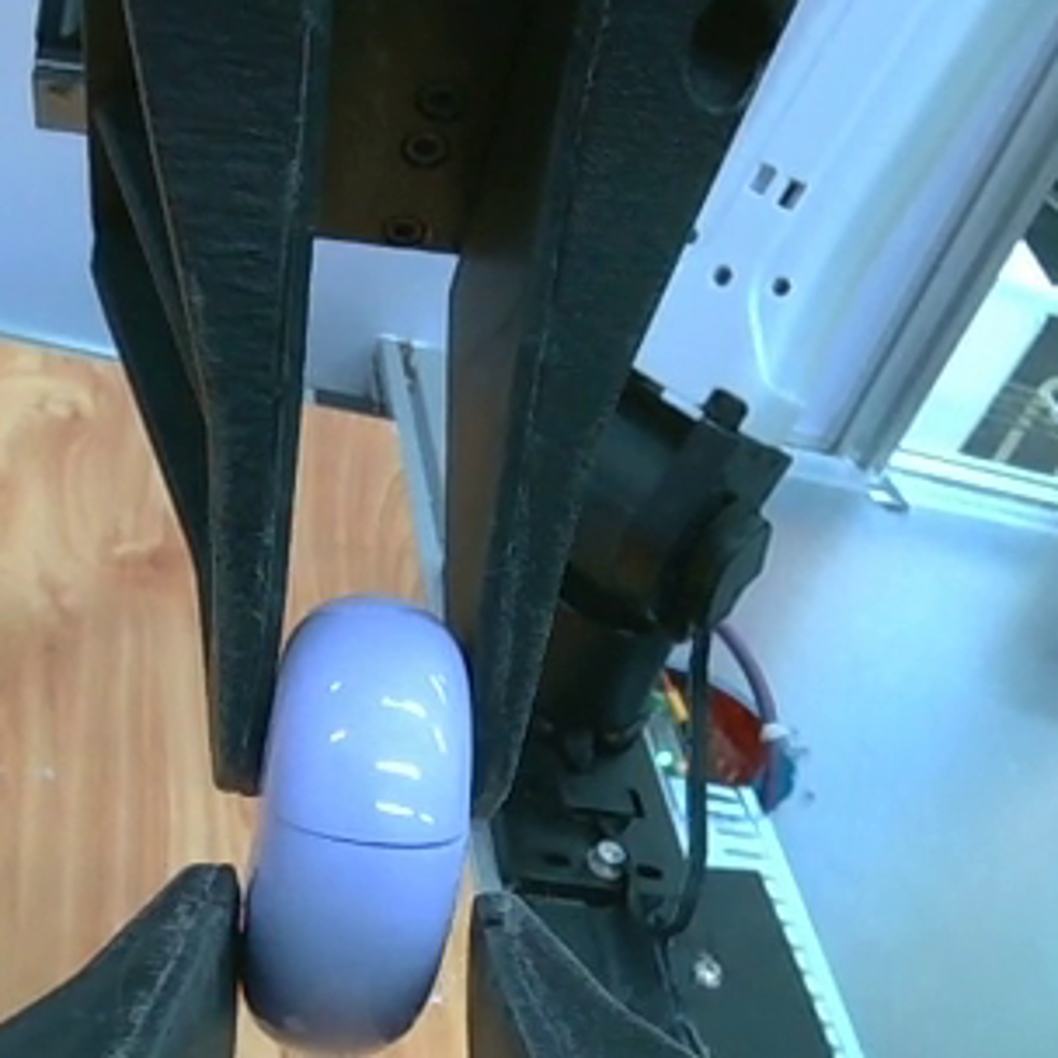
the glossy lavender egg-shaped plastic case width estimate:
0.8 inches.
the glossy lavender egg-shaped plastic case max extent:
1.8 inches.
